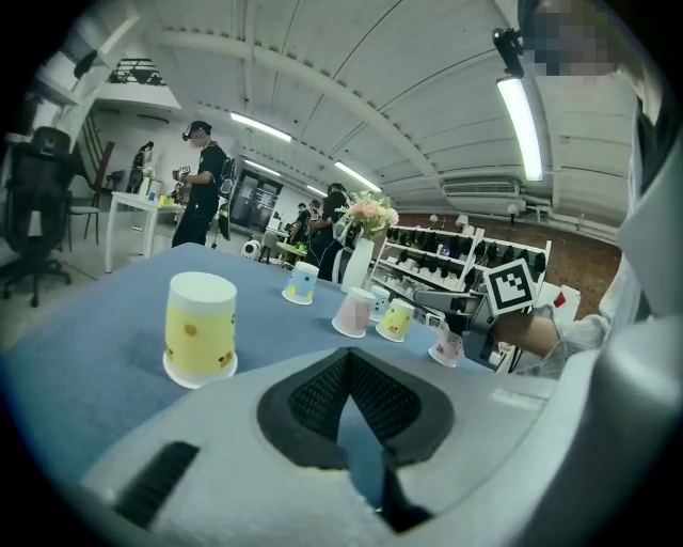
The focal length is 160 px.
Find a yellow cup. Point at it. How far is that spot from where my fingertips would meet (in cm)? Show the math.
Where the fingertips would meet: at (357, 343), depth ≈ 11.0 cm
Yellow cup: at (392, 327), depth ≈ 34.4 cm
Forward = object depth − fingertip depth = 34.4 − 11.0 = 23.4 cm
Right of the fingertips ≈ 9.4 cm
Down from the fingertips ≈ 7.7 cm
Total distance = √(forward² + right² + down²) = √(23.4² + 9.4² + 7.7²) = 26.4 cm
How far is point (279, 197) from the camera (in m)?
5.050
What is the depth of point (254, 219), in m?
4.960
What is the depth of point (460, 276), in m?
2.171
